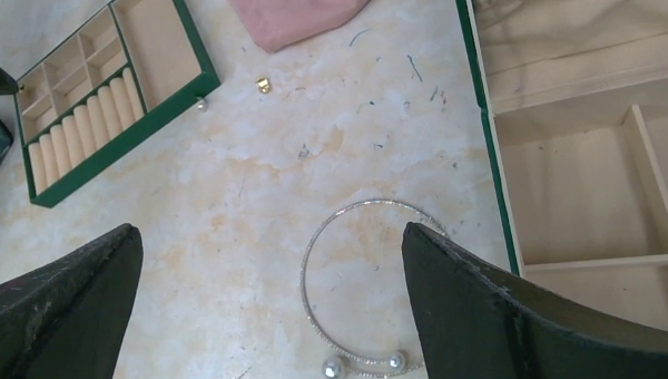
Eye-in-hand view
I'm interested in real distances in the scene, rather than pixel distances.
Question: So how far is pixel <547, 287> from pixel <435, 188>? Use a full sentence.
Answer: The Euclidean distance from pixel <547, 287> to pixel <435, 188> measures 8.6 centimetres.

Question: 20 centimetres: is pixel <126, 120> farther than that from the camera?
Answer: yes

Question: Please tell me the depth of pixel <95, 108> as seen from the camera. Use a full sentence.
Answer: Relative to the camera, pixel <95, 108> sits at a depth of 42.9 centimetres.

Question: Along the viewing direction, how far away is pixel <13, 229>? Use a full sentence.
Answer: The distance from the camera to pixel <13, 229> comes out to 45.9 centimetres.

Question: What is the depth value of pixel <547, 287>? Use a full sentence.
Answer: The z-distance from the camera to pixel <547, 287> is 28.1 centimetres.

